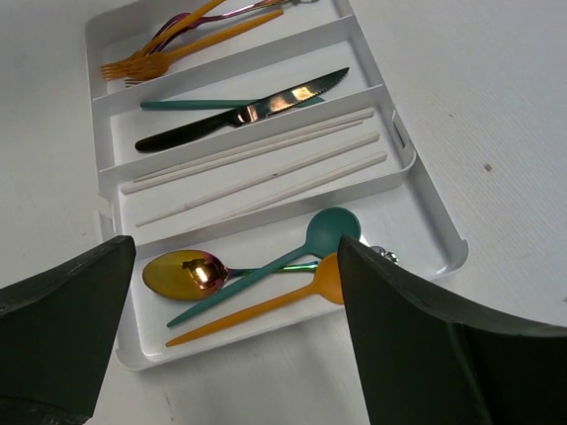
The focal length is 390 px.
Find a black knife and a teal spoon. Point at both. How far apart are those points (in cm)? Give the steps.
Black knife: at (283, 101), depth ~ 36.7 cm
Teal spoon: at (333, 222), depth ~ 31.8 cm
Difference in the image plane ~ 11.9 cm
Depth difference = 36.7 - 31.8 = 4.9 cm
Total distance = sqrt(difference in the image plane**2 + depth difference**2) = sqrt(11.9**2 + 4.9**2) = 12.9 cm
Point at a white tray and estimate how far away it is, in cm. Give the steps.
Position in the image: (315, 40)
Edges: (103, 196), (393, 104)
Span in the image = sqrt((393 - 103)**2 + (196 - 104)**2) = 304 px
True span ~ 26.9 cm
Distance = focal length * true span / span in the image = 390 * 26.9 / 304 = 34.5 cm
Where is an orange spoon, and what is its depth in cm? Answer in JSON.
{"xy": [326, 282], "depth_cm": 30.7}
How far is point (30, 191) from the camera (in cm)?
40.0
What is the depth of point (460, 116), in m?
0.338
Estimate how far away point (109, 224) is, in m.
0.348
